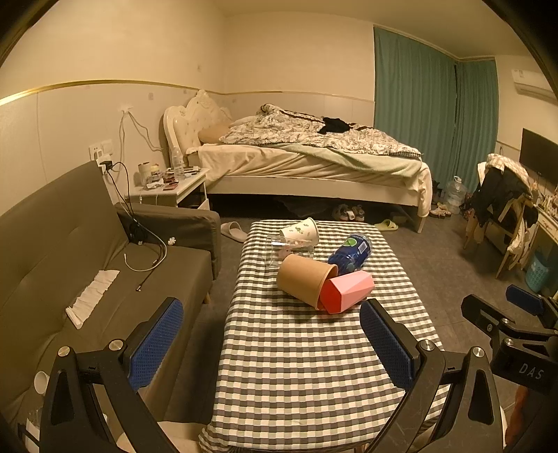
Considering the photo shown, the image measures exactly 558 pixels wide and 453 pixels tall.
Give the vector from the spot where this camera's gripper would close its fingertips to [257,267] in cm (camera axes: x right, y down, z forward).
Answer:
(-3.0, 2.9, 34.1)

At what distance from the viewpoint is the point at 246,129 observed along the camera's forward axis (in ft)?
5.205

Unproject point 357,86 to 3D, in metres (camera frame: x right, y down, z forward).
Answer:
(1.172, -2.053, 2.199)

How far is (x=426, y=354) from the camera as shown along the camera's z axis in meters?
0.057

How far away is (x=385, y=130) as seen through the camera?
2.466m

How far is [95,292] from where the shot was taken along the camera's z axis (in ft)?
1.966

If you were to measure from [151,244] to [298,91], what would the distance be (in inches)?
103.20

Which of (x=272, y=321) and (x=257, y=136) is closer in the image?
(x=272, y=321)

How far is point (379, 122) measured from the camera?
2.426m

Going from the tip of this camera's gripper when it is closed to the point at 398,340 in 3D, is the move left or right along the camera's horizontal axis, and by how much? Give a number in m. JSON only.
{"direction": "right", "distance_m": 0.052}

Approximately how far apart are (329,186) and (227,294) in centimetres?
100.1

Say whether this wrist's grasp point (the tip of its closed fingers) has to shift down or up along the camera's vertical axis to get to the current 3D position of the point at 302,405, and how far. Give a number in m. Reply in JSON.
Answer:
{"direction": "down", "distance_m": 0.191}

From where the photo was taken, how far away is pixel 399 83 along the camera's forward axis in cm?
204.9

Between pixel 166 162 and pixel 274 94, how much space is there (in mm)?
1825

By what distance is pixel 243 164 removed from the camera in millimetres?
1469

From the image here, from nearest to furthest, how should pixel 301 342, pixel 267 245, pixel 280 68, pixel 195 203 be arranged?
pixel 301 342 → pixel 267 245 → pixel 195 203 → pixel 280 68

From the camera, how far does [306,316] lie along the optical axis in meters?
0.359

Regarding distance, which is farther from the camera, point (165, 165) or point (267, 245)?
point (165, 165)

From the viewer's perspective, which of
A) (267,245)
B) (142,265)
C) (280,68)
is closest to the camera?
(267,245)

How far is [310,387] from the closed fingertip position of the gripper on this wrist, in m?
0.218

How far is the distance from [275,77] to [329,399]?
10.207 ft

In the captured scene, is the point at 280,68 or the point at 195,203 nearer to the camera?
the point at 195,203

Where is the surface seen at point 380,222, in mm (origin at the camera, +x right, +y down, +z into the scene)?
(942, -136, 1674)

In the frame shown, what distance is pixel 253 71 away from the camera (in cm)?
222.5

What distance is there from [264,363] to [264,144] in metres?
1.461

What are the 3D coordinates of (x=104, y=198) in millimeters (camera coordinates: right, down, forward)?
(-767, -185, 758)

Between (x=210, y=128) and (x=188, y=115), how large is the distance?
9.94 inches
